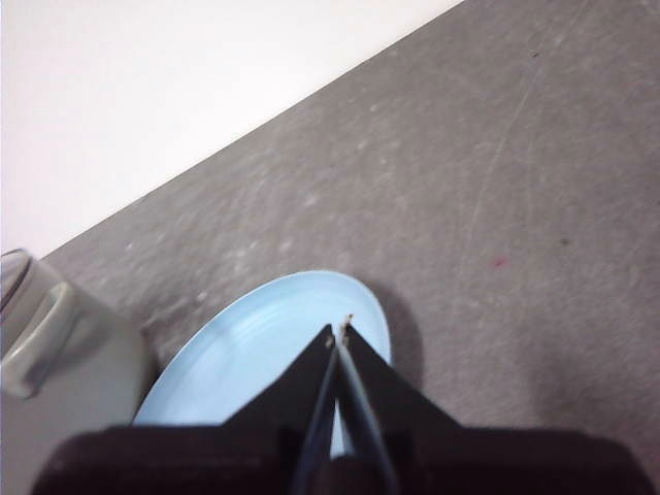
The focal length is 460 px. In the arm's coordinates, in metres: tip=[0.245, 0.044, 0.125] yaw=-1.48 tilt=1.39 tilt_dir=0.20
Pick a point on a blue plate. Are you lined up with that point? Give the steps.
Blue plate: pixel (243, 361)
Spot straight below the gripper: below the image
Error right in the image ≈ -0.142 m
Error up in the image ≈ 0.145 m
Image right, in the arm's axes = (cos(yaw), sin(yaw)) = (cos(-1.48), sin(-1.48)) = (0.091, -0.996)
Image up, in the arm's axes = (-sin(yaw), cos(yaw)) = (0.996, 0.091)
Move = error right · image right + error up · image up = -0.142 · (0.091, -0.996) + 0.145 · (0.996, 0.091) = (0.131, 0.155) m
Goal = tip + move = (0.245, 0.044) + (0.131, 0.155) = (0.376, 0.199) m
Distance to move = √(0.131² + 0.155²) = 0.203 m
Lined up (within 0.02 m)? 0.203 ≥ 0.02, so no
